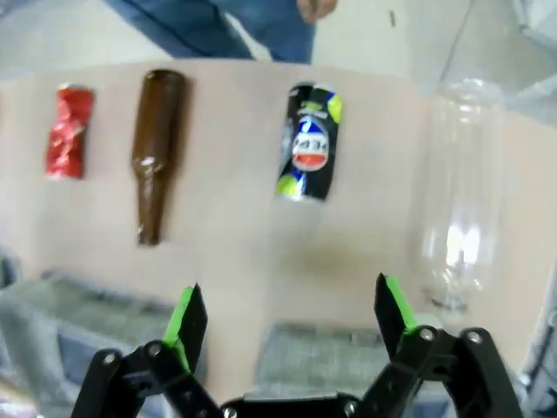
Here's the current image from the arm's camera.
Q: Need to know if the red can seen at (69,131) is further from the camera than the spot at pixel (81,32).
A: no
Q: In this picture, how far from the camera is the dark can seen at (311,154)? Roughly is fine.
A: 284 mm
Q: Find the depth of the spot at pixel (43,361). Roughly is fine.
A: 368 mm
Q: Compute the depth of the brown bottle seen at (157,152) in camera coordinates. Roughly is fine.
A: 313 mm
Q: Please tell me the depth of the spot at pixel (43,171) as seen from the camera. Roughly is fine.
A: 386 mm
